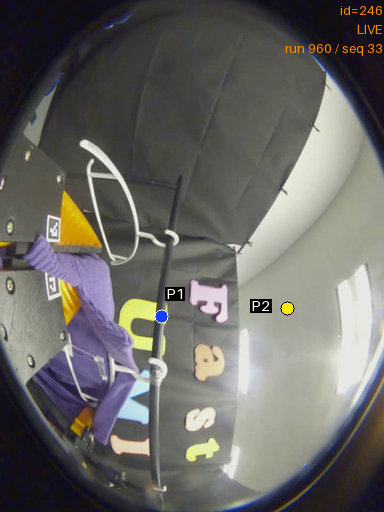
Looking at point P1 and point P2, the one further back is point P2.
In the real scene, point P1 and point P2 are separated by 2.68 m, point to point.
